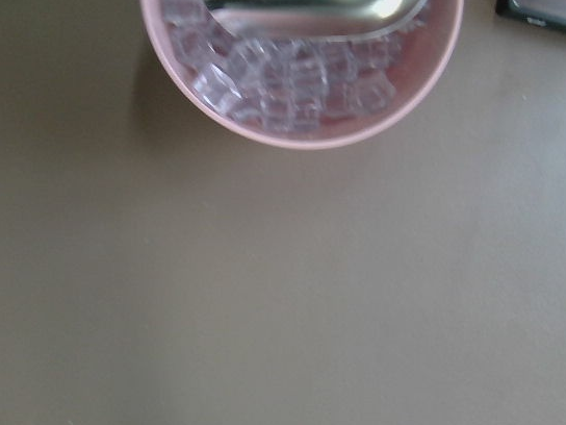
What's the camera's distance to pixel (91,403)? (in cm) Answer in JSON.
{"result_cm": 37.4}
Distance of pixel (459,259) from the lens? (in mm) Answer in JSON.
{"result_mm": 415}
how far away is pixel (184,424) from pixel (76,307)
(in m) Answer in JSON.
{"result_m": 0.127}
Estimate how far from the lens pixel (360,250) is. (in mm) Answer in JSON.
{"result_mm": 401}
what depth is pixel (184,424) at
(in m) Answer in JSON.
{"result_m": 0.386}
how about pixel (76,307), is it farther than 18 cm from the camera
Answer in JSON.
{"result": true}
